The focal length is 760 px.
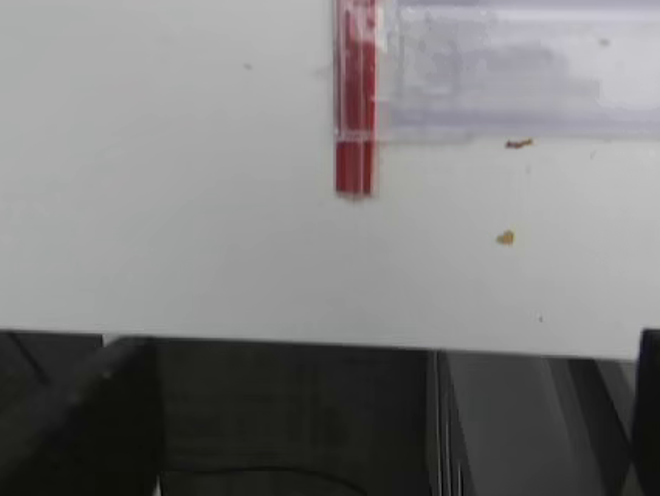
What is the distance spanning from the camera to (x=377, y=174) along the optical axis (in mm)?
210

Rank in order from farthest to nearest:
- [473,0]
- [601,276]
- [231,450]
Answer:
[231,450]
[601,276]
[473,0]

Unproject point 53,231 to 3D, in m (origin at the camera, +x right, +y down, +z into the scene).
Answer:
(-0.080, -0.005, 0.229)

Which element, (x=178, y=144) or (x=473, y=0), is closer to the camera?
(x=473, y=0)

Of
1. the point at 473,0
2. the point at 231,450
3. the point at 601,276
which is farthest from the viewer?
the point at 231,450

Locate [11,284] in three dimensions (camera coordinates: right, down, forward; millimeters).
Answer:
(-94, 11, 237)

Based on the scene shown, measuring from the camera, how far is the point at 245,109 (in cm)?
20.8

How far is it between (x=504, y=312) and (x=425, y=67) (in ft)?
0.247

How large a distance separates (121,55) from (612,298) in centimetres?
15.2

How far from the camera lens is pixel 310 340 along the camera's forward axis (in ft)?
0.760

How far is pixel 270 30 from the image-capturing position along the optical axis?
19.9 centimetres

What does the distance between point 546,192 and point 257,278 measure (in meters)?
0.087

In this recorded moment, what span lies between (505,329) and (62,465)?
154mm

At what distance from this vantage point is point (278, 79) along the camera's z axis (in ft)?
0.668

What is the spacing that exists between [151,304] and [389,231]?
0.075 metres

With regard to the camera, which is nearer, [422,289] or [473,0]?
[473,0]

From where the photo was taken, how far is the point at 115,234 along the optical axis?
0.743 ft

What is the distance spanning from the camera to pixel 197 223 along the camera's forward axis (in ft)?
0.729

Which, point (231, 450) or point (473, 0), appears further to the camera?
point (231, 450)

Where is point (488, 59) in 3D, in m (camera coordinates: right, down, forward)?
(0.041, -0.049, 0.194)

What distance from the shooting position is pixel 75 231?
0.228 metres

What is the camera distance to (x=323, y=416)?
3.661 ft

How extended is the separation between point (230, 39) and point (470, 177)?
0.074m
